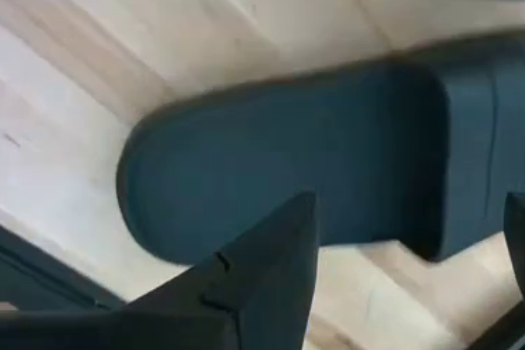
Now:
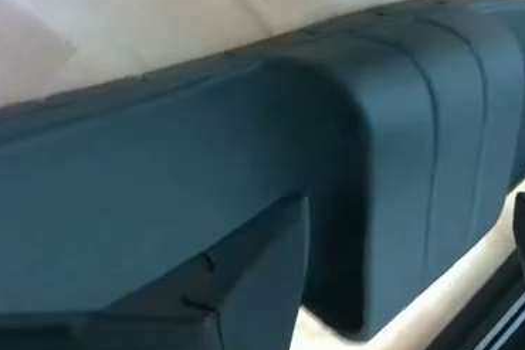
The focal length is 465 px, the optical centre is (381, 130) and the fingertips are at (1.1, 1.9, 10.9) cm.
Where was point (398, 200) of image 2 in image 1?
[465, 173]
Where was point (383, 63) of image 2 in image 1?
[465, 68]
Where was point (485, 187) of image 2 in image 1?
out of view
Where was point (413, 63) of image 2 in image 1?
[485, 68]
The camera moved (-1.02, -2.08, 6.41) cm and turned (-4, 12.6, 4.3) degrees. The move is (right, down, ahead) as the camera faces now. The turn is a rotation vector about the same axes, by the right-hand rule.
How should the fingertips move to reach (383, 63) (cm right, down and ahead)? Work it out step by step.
Match in image 1: (465, 68)
Lens distortion: small
Corrected for the turn = (465, 68) rotated by (4, -12.6, -4.3) degrees = (356, 33)
Parallax in y = 33 − 63 = -30 px
Pixels from centre = 33 − 130 = -97 px
Depth = (focal length × move down − pixels from centre × move ahead) / parallax = (465 × (-2.08) − (-97) × 6.41) / (-30) = (-967.2 − (-621.77)) / (-30) = -345.43 / (-30) = 11.5 cm
Right of the camera = (x − centre x) × depth / focal length = (383 − 381) × 11.5 / 465 = 0.0 cm
Down from the camera = (y − centre y) × depth / focal length = (63 − 130) × 11.5 / 465 = -1.7 cm
From the fingertips = (right, down, depth) − fingertips = (0.0, -1.7, 11.5) − (1.1, 1.9, 10.9) = (-1.1, -3.6, 0.6) cm
Is that point where the fingertips would close? no
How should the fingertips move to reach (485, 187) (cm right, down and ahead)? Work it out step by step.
Match in image 1: out of view, so can't triangulate
Estimated depth ≈ 15.3 cm
Right of the camera = (x − centre x) × depth / focal length = (485 − 381) × 15.3 / 465 = 3.4 cm
Down from the camera = (y − centre y) × depth / focal length = (187 − 130) × 15.3 / 465 = 1.9 cm
From the fingertips = (right, down, depth) − fingertips = (3.4, 1.9, 15.3) − (1.1, 1.9, 10.9) = (2.3, 0.0, 4.4) cm
Is that point where the fingertips would close? no
